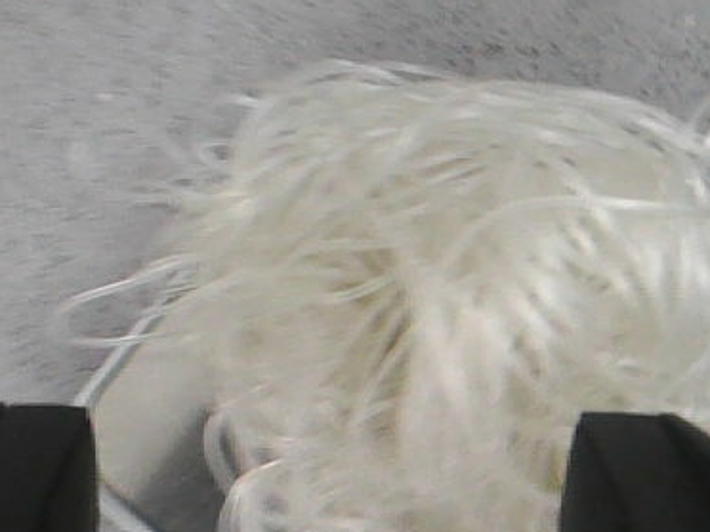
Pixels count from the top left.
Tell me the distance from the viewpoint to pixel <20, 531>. 3.3 in.
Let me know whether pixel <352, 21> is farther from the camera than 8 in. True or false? True.
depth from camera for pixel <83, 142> 12.9 in.
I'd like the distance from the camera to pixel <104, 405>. 11.7 in.
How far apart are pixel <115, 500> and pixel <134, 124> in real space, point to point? 5.3 in.
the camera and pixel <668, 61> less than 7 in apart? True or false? False.
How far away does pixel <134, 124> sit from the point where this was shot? 12.9 in.
